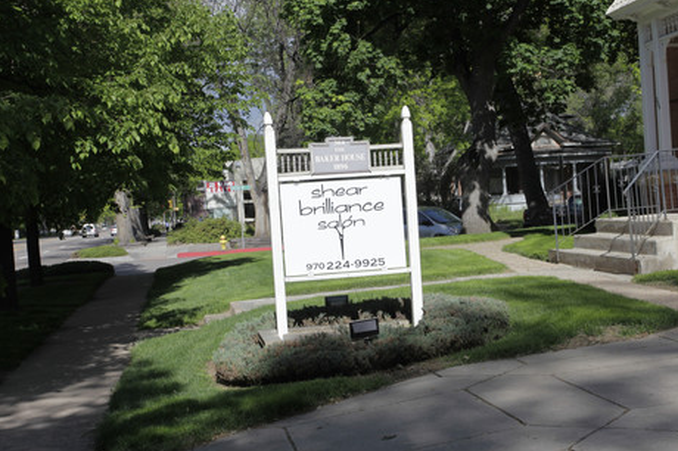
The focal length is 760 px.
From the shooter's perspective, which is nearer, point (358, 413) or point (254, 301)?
point (358, 413)

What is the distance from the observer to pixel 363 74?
20.8 metres

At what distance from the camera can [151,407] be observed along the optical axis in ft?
21.3

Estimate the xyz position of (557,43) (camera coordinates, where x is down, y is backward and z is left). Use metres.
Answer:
(-5.50, -22.78, -6.62)

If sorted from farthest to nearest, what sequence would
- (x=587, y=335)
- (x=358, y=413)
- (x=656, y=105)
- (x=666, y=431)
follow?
(x=656, y=105), (x=587, y=335), (x=358, y=413), (x=666, y=431)

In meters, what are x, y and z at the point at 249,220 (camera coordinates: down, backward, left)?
(-0.41, -61.63, 7.21)

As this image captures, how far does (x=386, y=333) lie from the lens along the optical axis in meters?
7.43

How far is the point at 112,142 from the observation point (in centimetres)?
1020

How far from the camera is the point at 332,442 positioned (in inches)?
195

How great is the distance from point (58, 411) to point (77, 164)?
157 inches

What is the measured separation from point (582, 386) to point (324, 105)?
1724 cm

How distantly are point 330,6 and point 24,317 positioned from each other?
11378 millimetres

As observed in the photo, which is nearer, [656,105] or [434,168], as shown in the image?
[656,105]

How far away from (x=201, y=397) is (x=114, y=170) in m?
6.59

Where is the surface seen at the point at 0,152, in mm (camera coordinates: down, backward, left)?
(-692, -7286, 3207)

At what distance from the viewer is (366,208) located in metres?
7.97

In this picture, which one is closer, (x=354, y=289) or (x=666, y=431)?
(x=666, y=431)

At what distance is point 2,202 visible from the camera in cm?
777

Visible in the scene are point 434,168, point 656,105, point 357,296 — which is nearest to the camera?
point 357,296

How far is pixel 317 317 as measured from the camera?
27.3 feet

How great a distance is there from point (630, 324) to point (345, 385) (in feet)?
9.65

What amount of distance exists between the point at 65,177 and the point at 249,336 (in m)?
4.28

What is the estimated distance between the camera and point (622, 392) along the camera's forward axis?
5119 mm
